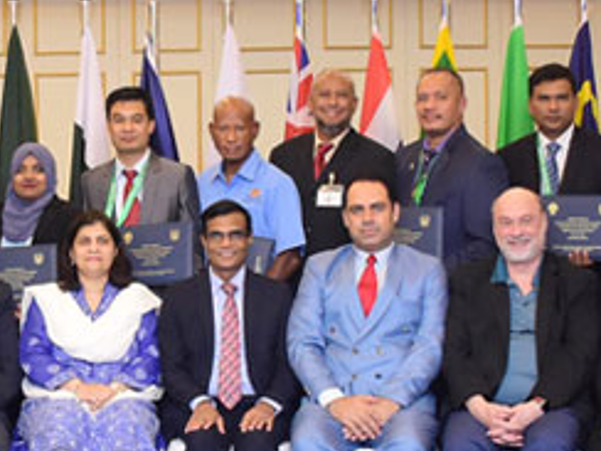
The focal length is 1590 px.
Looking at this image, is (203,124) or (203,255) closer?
(203,255)

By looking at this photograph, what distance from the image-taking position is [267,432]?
5554 mm

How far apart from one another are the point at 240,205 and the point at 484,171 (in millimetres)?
1000

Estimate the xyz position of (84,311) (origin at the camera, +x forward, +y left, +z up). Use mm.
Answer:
(5696, 773, -312)

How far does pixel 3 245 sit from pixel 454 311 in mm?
1865

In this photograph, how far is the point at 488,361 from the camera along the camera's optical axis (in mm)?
5609

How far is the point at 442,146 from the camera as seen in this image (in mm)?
6424

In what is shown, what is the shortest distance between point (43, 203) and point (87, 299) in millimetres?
777

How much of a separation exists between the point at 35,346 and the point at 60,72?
172 inches

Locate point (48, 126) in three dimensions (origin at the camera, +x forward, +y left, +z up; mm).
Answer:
(9831, 1568, 615)

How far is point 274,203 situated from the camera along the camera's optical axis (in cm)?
627

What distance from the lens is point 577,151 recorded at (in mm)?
6478

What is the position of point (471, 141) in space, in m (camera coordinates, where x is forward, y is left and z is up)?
(6.41, -0.67, 0.33)

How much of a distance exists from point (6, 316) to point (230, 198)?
1078 mm

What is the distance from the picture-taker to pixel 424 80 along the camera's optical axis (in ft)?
20.9

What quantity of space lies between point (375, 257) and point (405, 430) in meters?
0.63

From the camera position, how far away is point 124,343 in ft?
18.7

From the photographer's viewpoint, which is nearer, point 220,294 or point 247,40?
point 220,294

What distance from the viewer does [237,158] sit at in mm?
6268

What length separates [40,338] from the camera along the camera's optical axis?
5.69 m

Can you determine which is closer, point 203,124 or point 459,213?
point 459,213
